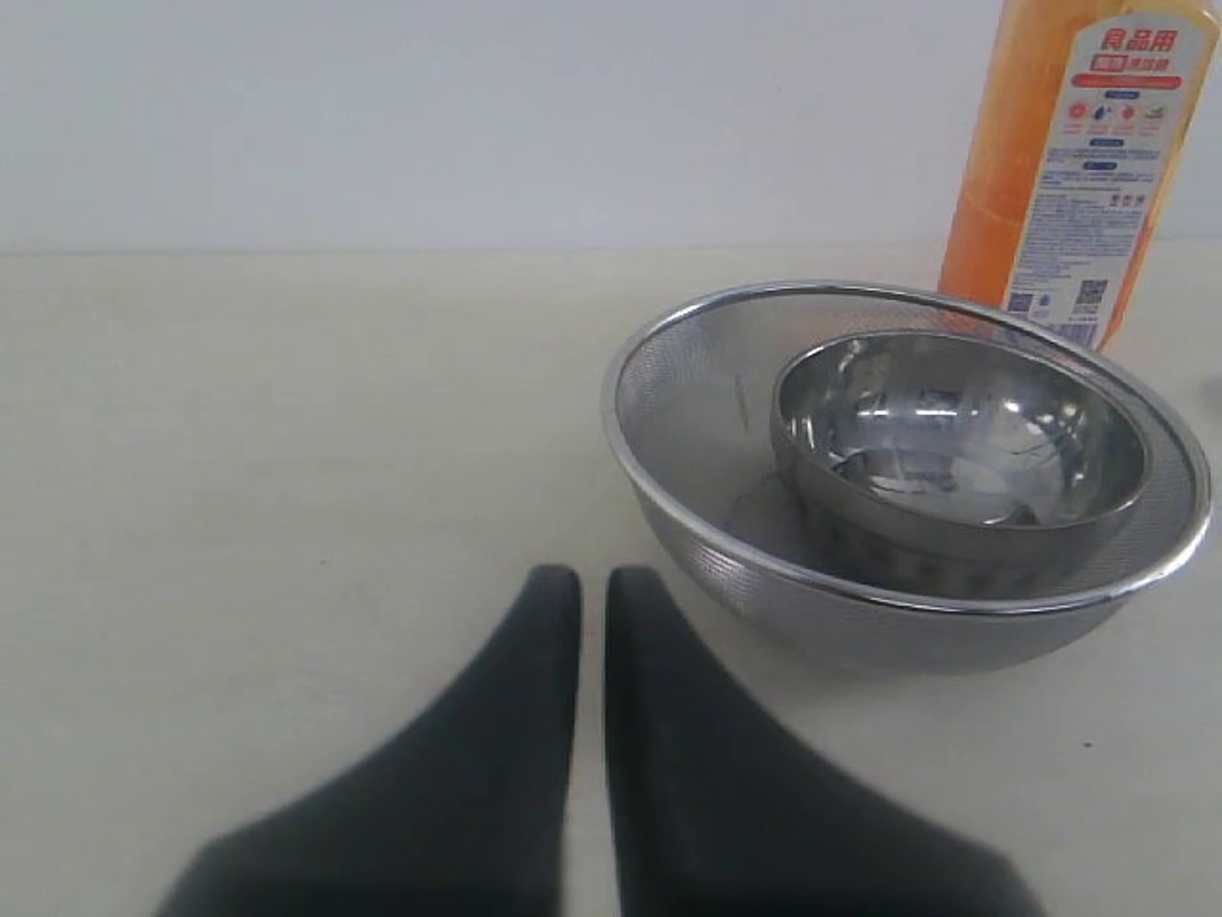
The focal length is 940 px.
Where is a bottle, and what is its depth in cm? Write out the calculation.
Position in the image: (1093, 86)
Edge pixels: (977, 117), (1169, 180)
Size in pixels = sqrt((1169 - 977)^2 + (180 - 117)^2) = 202 px
Physical size ≈ 8.8 cm
Distance = focal length * physical size / size in pixels = 940 * 8.8 / 202 = 41.0 cm
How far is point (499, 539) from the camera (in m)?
0.408
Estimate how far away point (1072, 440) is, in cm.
38.7
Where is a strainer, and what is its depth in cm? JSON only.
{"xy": [690, 383], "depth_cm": 43.2}
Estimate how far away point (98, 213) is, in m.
0.609
